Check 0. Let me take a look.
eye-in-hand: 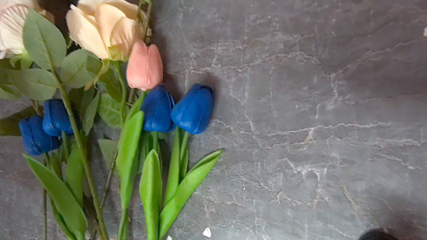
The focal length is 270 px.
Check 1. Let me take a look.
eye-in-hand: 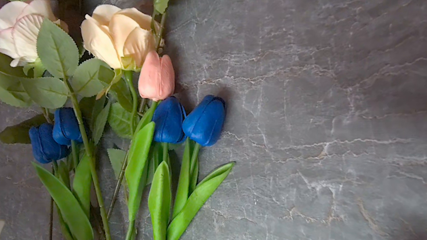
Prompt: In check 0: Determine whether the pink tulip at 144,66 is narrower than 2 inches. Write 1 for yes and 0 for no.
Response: 1

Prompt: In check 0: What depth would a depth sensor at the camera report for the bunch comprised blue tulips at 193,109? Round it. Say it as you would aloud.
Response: ten inches

